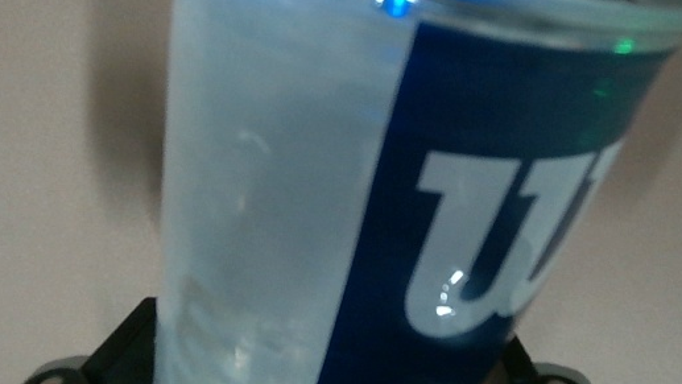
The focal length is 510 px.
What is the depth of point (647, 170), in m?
0.141
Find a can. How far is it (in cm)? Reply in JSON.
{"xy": [410, 79], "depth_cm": 8.7}
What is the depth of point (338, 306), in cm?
9.6
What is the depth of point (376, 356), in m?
0.101
